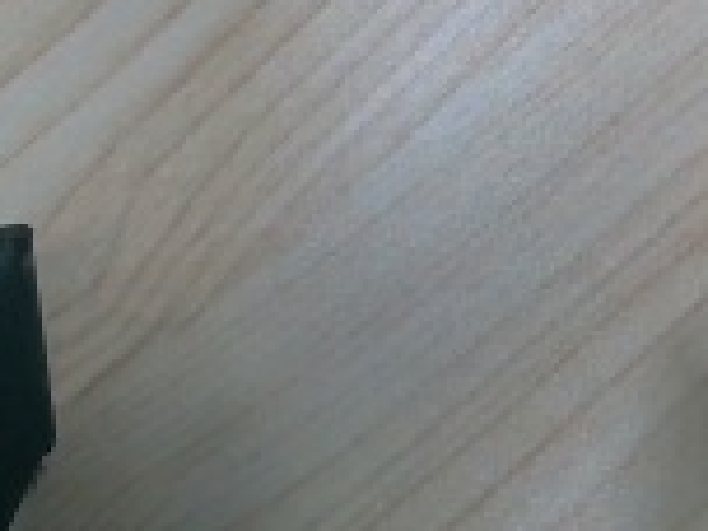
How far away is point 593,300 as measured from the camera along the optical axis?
0.11m

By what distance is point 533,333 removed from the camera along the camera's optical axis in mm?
109

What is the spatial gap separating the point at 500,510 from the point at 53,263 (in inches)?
2.16

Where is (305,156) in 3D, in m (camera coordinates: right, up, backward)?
(-0.006, 0.013, -0.118)

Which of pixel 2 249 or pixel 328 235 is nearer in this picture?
pixel 2 249

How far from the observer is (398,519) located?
0.325 ft

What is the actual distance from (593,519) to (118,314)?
0.176 feet

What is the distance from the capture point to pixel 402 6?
0.421ft

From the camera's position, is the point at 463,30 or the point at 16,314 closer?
the point at 16,314

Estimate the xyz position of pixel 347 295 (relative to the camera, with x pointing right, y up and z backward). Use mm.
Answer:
(-1, -3, -110)

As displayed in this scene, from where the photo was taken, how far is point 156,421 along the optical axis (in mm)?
103

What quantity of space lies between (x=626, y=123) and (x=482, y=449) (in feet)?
0.15

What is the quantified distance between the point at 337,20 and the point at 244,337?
44 mm

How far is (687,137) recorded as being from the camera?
0.12 meters

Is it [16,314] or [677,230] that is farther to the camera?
[677,230]

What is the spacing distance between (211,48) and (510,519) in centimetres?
6.6

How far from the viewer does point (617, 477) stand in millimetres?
101

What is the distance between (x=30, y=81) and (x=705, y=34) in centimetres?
8.3

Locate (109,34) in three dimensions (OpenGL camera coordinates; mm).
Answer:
(-30, 28, -125)

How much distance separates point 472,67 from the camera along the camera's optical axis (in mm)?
124

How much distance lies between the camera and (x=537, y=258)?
0.11 metres
